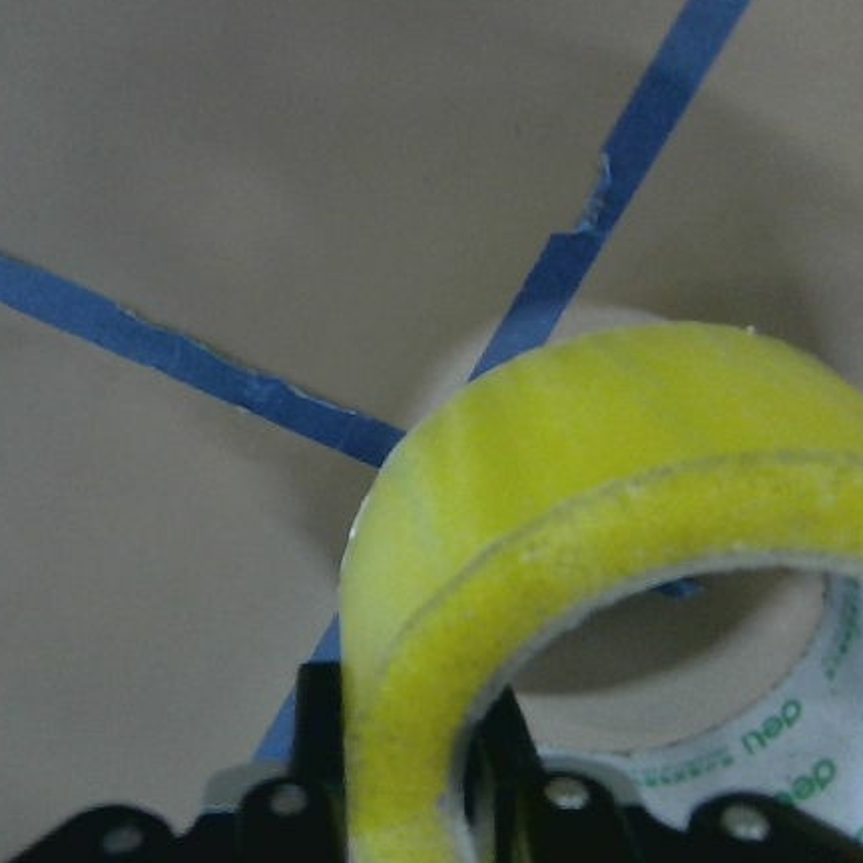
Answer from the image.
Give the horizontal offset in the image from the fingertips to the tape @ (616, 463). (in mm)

right 25

